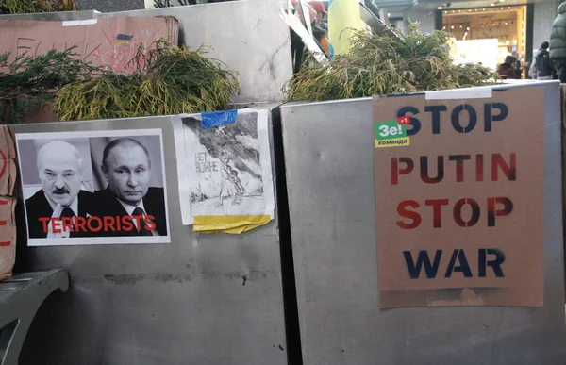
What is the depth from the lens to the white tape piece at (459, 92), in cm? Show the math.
Opposite edges: (425, 95), (492, 91)
Real size parallel to the image plane: about 32.9 cm
Size in the image = sqrt((492 - 425)^2 + (95 - 91)^2) = 67 px
Focal length: about 500 px
Depth = focal length * real size / size in the image = 500 * 32.9 / 67 = 245.5 cm
